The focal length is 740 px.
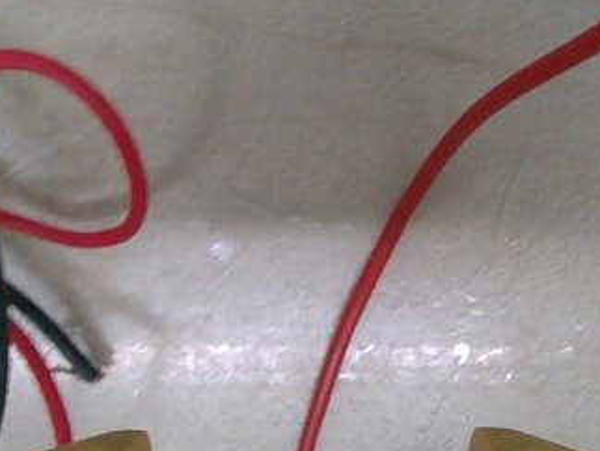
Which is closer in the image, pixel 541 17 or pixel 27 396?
pixel 541 17

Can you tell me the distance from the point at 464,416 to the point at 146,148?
7.7 cm

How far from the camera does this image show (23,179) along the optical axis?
0.13 m

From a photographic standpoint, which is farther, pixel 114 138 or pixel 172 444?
pixel 172 444

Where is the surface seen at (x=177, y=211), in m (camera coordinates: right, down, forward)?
(-0.022, -0.003, 0.132)

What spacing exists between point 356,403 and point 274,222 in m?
0.04

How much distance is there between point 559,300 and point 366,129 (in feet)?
0.15

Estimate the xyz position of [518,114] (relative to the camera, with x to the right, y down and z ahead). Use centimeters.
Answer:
(3.6, -1.8, 12.1)

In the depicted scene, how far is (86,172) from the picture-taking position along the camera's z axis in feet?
0.43

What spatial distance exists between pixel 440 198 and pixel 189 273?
0.05 metres

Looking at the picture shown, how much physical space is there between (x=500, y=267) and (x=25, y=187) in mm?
87

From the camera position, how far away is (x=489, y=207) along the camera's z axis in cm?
12.6

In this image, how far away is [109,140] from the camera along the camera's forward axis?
129mm

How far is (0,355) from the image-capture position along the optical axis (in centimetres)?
12.9

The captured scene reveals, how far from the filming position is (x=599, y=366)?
0.438 ft

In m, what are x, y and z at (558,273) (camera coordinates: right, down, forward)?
(0.045, 0.008, 0.129)

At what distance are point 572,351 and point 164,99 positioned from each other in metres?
0.09

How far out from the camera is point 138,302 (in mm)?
139

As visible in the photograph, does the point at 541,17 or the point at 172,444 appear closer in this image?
the point at 541,17

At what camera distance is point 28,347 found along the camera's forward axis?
0.460ft

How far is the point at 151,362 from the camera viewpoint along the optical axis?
0.14 meters
